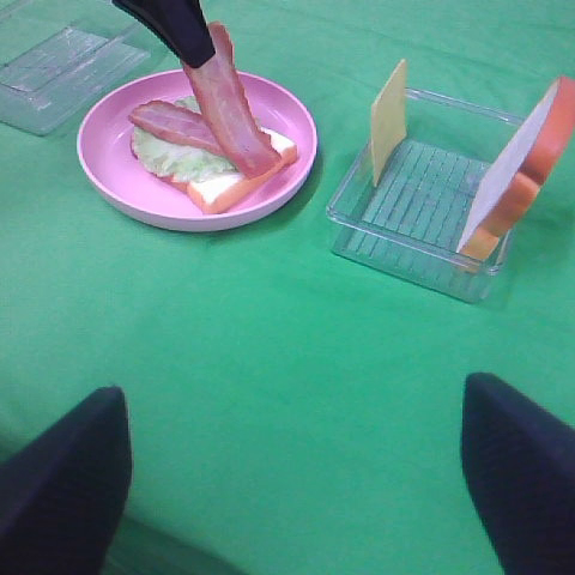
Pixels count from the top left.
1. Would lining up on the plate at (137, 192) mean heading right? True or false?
false
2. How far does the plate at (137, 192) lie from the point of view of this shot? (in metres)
0.505m
